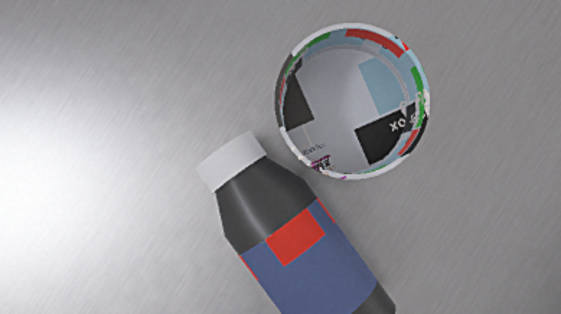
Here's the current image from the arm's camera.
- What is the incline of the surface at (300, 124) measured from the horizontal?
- About 0°
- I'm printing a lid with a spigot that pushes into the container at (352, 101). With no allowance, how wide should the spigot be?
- About 6 centimetres
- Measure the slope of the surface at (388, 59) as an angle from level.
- About 88°
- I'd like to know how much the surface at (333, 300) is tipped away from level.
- About 7°
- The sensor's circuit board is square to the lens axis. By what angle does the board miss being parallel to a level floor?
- About 2°
